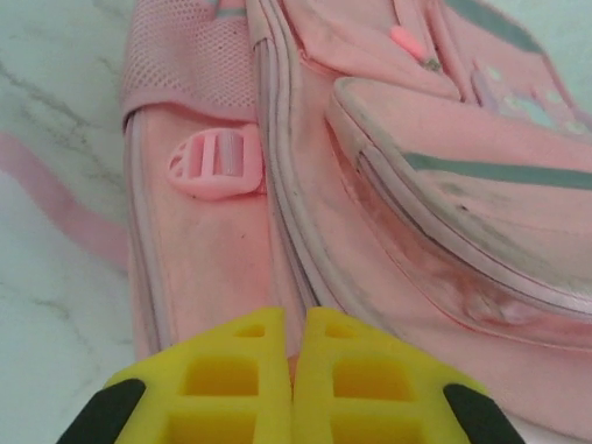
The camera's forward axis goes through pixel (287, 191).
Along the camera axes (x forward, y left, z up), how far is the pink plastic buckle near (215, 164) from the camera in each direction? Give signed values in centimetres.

(17.5, 2.8, 1.0)

